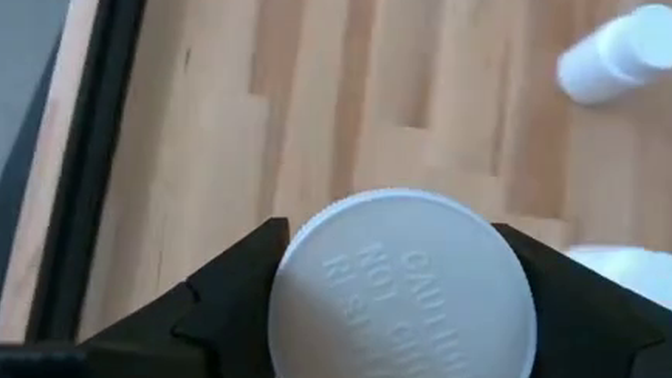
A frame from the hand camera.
**Question:** Give the depth of the surface at [198, 98] relative to the camera. Report lengths in centimeters.
**Answer:** Roughly 29.9 centimetres from the viewpoint.

**Question:** is the surface at [294, 321] behind the surface at [490, 47] depth-wise
Answer yes or no.
**Answer:** No.

**Question:** Range to the surface at [271, 164], in centimeters?
**Answer:** It's about 29.9 centimetres away.

**Question:** How far does the surface at [576, 90] lie from the point of view of this shot, in centimeters?
**Answer:** I'd estimate 30.6 centimetres.

**Question:** What's the depth to the surface at [490, 134], in centimeters?
**Answer:** 31.0 centimetres from the camera.

**Question:** How far does the camera sit from the surface at [349, 213], in centimeters?
**Answer:** Somewhere near 8.2 centimetres.

